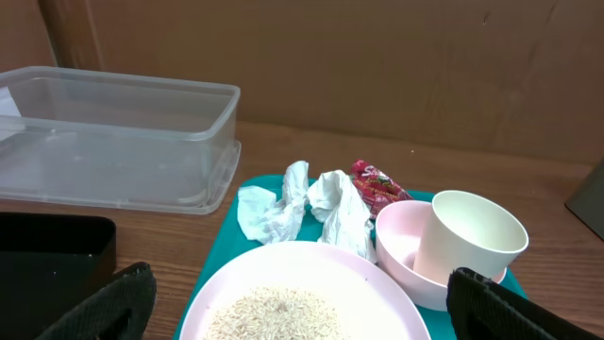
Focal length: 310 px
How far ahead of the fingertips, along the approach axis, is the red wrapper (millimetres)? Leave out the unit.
255
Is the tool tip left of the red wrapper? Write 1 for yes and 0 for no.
1
